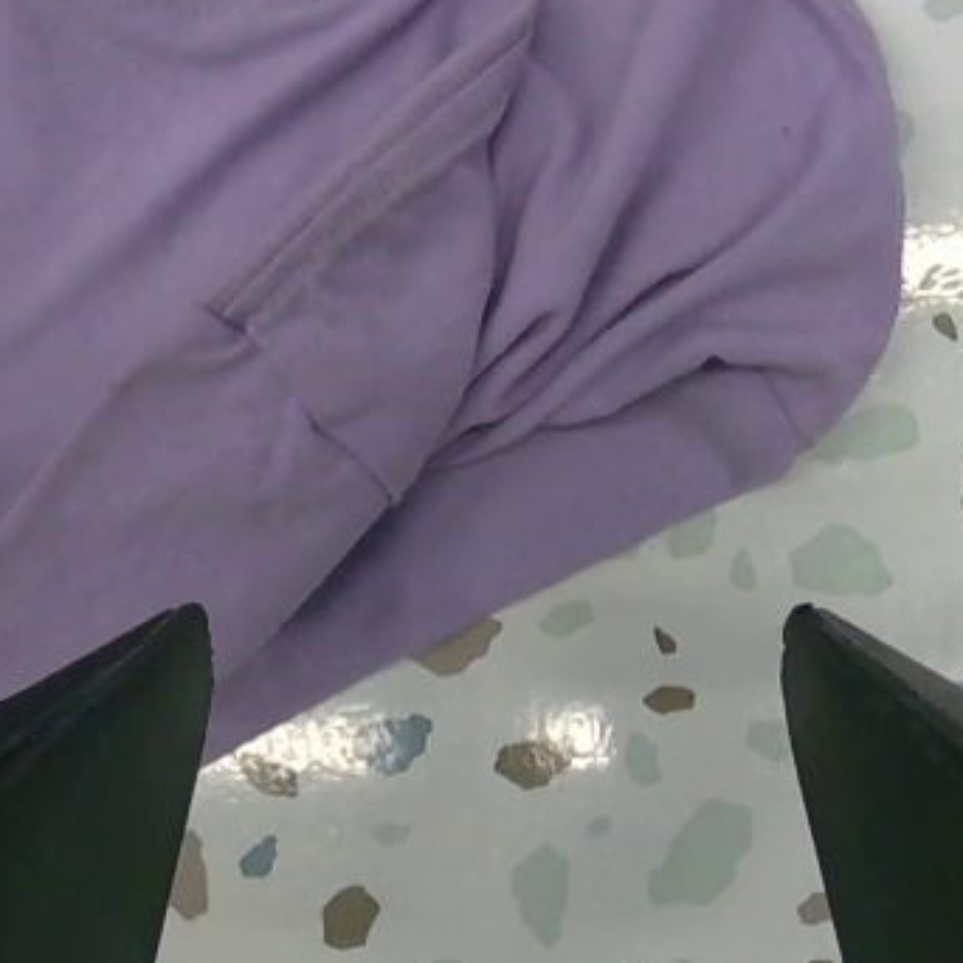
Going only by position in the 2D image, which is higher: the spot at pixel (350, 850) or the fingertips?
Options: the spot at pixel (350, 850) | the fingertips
the fingertips
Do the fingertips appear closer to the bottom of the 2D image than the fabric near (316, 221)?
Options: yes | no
yes
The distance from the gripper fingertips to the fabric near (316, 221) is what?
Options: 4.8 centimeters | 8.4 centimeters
8.4 centimeters
